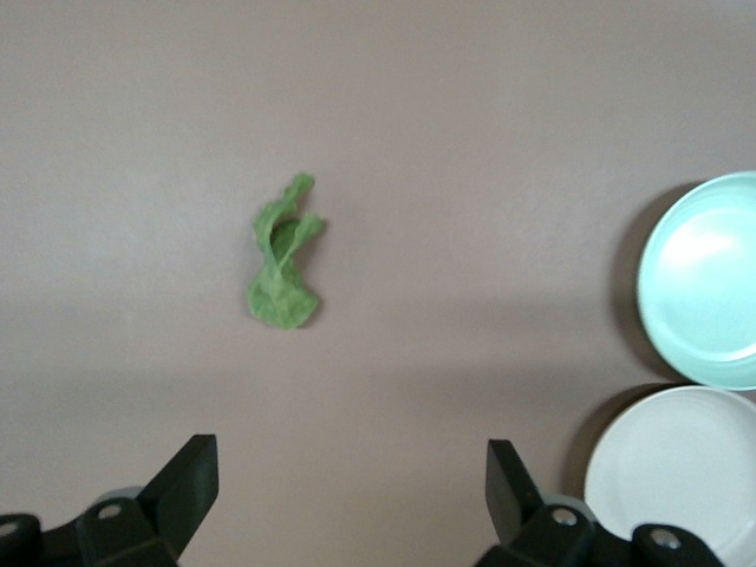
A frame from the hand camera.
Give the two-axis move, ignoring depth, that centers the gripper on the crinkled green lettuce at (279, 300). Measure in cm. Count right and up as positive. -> [-7.5, 3.3]
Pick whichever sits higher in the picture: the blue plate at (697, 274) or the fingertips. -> the blue plate at (697, 274)
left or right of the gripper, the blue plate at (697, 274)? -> right
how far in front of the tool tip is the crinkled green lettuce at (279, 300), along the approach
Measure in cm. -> 22.0
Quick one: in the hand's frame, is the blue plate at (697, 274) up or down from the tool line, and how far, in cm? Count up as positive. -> 5.2
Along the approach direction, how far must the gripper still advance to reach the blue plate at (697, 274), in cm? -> 27.0
